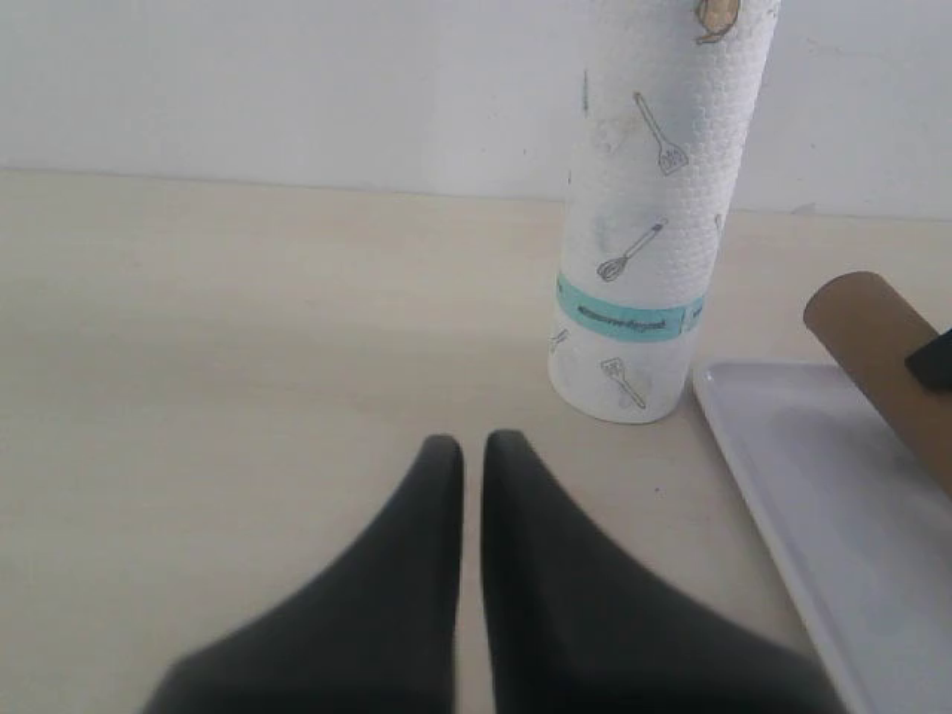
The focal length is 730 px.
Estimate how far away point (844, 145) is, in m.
0.669
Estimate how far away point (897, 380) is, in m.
0.350
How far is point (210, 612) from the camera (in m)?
0.304
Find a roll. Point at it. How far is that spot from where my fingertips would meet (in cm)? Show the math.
Where the fingertips would meet: pixel (483, 519), depth ≈ 12.0 cm
Roll: pixel (670, 82), depth ≈ 31.4 cm
Ahead = object depth - fingertip depth = 31.4 - 12.0 = 19.4 cm
Right of the fingertips ≈ 8.2 cm
Down from the fingertips ≈ -13.5 cm
Total distance = √(ahead² + right² + down²) = √(19.4² + 8.2² + (-13.5)²) = 25.0 cm
